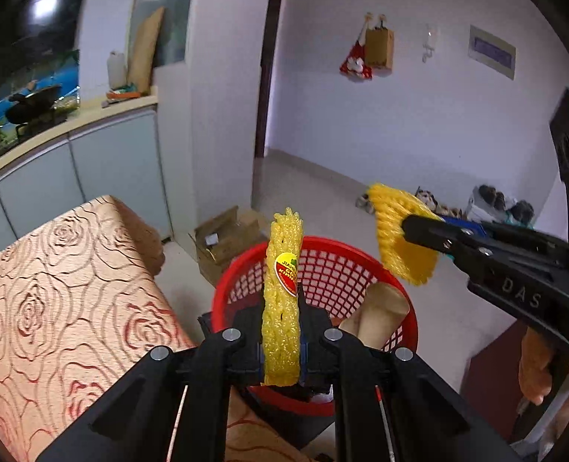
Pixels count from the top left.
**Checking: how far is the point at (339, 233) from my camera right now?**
About 142.6 centimetres.

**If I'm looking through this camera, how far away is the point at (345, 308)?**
About 30.7 centimetres.

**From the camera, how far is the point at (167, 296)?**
About 91.8 centimetres.

